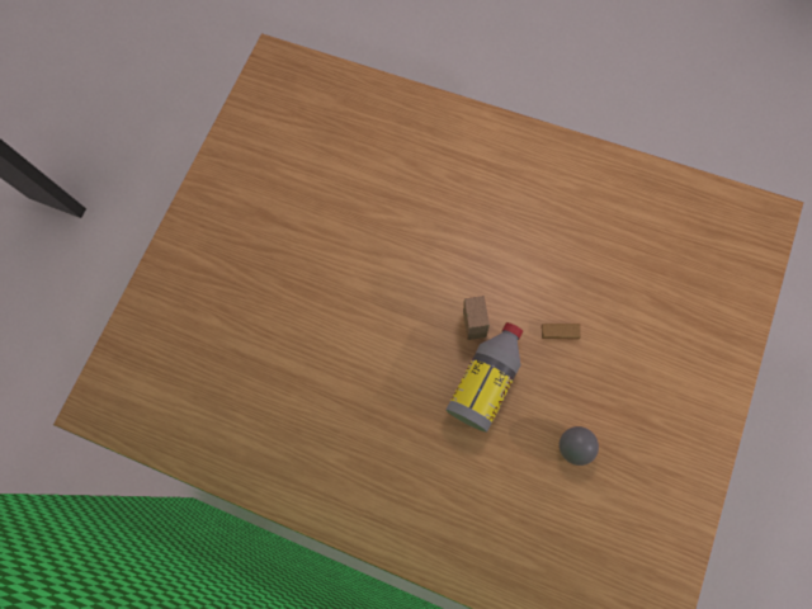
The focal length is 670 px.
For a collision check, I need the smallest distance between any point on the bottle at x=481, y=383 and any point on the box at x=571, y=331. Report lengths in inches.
1.5
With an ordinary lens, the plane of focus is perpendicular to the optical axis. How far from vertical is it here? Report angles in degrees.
73
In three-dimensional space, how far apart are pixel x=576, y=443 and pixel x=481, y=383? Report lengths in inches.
6.2
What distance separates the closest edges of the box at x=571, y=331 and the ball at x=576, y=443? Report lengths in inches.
5.5
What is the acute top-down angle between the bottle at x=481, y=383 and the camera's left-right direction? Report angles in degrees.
61
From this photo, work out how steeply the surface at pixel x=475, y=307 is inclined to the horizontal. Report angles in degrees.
0
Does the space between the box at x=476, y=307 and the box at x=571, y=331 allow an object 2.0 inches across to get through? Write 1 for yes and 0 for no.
1
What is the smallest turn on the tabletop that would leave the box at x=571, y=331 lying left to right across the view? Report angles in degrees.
1
